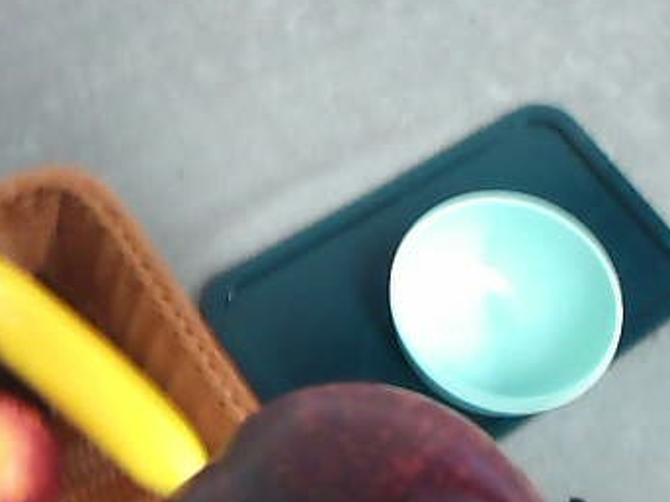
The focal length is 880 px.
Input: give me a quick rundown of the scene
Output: A mint green bowl sits on a dark teal tray or board on a grey surface. To the left is a brown woven basket holding a banana and a reddish round fruit. A dark purple, round fruit-like object fills the bottom middle of the view.
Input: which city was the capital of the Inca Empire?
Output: Cusco was the capital of the Inca Empire.
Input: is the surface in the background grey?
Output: Yes, the background surface is grey.
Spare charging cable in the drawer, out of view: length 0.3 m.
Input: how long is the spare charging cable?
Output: The spare charging cable is 0.3 m long.
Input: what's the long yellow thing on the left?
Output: It looks like a banana.
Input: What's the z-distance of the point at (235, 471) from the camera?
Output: 10.7 cm
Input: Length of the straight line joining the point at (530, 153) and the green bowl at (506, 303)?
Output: 11.0 cm
